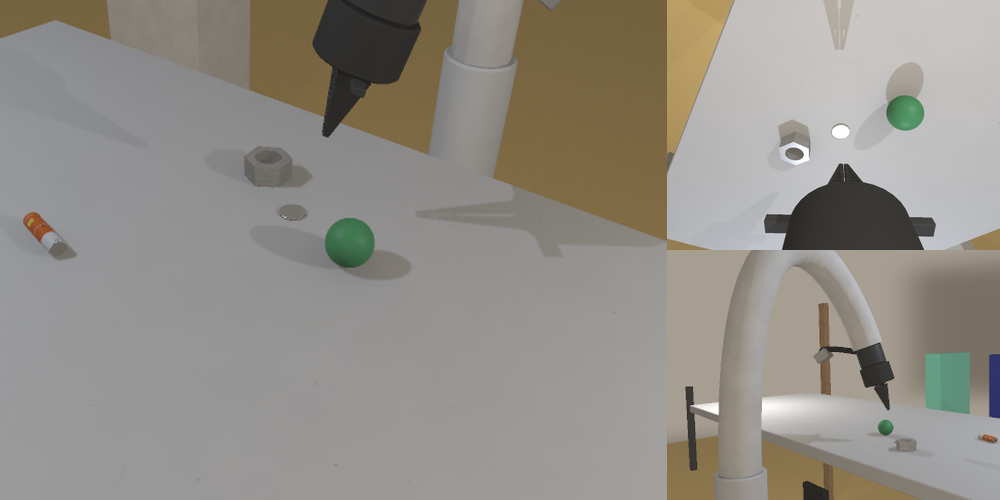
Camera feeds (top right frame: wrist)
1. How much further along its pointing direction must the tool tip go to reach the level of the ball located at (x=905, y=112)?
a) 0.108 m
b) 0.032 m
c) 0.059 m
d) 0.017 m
b) 0.032 m
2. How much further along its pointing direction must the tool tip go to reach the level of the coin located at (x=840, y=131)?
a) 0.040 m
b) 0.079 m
b) 0.079 m
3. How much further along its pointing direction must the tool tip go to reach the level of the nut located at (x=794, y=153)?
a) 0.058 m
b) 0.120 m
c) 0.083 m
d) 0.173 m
c) 0.083 m
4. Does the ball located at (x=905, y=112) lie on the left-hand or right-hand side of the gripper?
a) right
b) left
a) right
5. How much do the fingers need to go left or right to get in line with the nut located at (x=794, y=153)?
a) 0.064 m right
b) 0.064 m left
b) 0.064 m left
